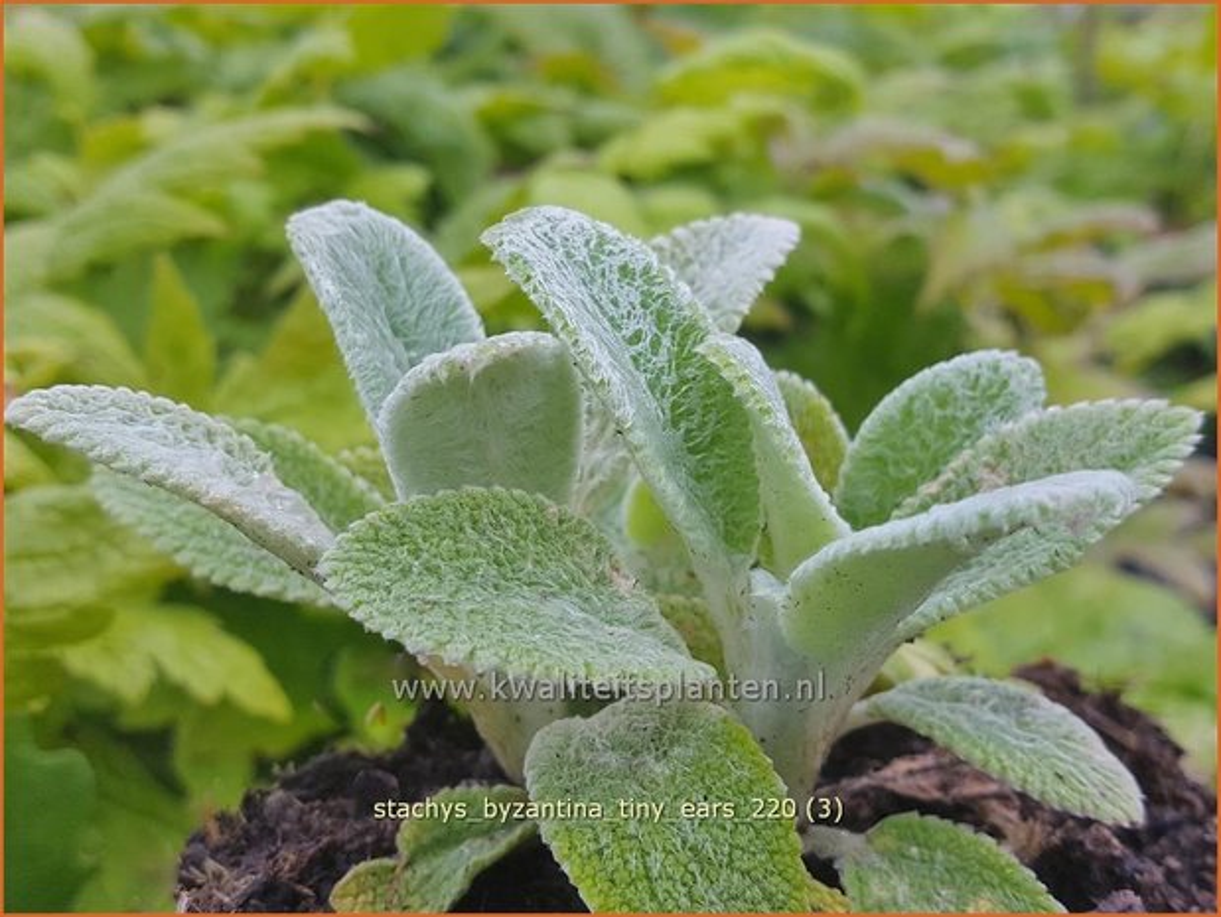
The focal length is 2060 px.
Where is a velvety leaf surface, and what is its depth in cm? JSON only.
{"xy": [503, 588], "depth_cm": 23.2}
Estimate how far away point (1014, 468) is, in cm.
25.2
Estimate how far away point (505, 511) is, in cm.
23.9
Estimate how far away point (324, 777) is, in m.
0.289
